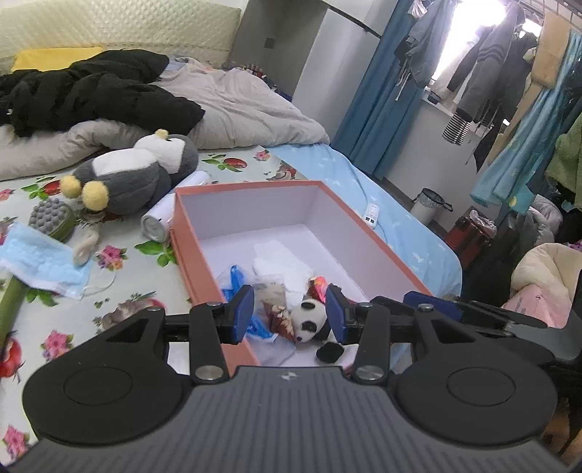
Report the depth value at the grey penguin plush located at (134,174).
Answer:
about 42.3 centimeters
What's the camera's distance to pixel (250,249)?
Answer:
about 52.3 centimeters
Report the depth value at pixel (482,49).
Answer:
about 83.4 centimeters
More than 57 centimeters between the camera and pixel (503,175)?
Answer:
yes
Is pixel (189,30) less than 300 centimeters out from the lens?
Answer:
yes
